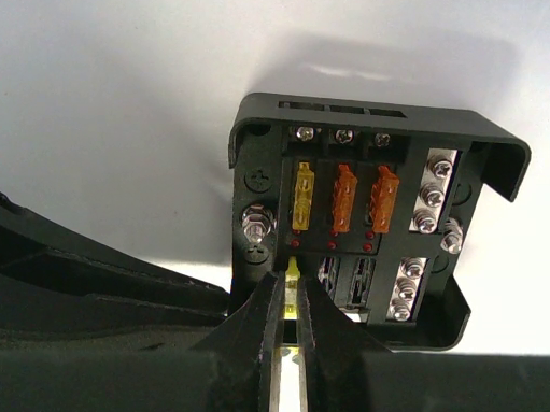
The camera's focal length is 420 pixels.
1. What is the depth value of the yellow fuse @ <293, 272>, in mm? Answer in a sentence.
The depth at the yellow fuse @ <293, 272> is 144mm.
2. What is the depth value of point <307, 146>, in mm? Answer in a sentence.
The depth at point <307, 146> is 130mm.
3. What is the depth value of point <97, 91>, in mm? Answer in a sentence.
The depth at point <97, 91> is 145mm.
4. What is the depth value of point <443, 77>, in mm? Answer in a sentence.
The depth at point <443, 77> is 141mm.
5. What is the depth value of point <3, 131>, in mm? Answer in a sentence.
The depth at point <3, 131> is 151mm.
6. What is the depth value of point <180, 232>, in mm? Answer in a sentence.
The depth at point <180, 232> is 170mm.
